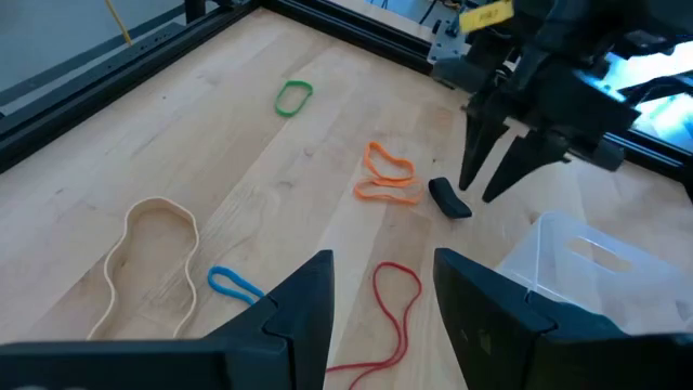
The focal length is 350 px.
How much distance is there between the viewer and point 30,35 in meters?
1.61

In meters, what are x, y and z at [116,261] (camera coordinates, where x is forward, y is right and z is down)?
(0.259, -0.174, 0.047)

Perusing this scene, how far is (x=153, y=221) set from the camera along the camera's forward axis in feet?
0.94

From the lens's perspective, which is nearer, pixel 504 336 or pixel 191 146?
pixel 504 336

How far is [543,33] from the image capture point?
286 mm

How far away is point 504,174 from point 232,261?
25.7 cm

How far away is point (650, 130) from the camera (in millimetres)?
572

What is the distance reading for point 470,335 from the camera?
81 millimetres

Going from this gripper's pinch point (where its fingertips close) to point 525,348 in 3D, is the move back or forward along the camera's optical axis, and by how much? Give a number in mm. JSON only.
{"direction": "back", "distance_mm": 50}

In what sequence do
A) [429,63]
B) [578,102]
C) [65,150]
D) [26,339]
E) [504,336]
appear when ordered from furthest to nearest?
[429,63] → [65,150] → [578,102] → [26,339] → [504,336]

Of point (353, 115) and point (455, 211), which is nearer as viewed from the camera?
point (455, 211)

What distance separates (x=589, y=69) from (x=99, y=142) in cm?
42.9

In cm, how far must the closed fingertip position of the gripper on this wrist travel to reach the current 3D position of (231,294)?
19.2

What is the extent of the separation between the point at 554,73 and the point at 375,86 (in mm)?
263

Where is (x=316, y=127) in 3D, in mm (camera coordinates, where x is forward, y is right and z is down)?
(411, -38, -84)

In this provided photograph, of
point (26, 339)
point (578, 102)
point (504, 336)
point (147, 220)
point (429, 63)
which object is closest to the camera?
point (504, 336)

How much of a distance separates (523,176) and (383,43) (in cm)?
33.0

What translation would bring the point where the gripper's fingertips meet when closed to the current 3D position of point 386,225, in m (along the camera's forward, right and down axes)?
(0.235, 0.026, 0.008)

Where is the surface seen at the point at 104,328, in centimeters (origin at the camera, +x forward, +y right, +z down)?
(23.1, -16.3, 8.6)

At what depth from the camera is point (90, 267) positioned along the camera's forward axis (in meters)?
0.25

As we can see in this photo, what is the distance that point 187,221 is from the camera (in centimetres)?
29.4

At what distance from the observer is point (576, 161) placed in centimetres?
50.3

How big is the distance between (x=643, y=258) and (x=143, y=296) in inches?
15.62

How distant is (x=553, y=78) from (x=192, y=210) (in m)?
0.32

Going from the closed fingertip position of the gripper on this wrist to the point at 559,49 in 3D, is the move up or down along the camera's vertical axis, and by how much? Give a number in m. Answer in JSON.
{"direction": "up", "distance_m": 0.137}

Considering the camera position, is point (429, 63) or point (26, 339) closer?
point (26, 339)

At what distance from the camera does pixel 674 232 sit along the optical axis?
1.490ft
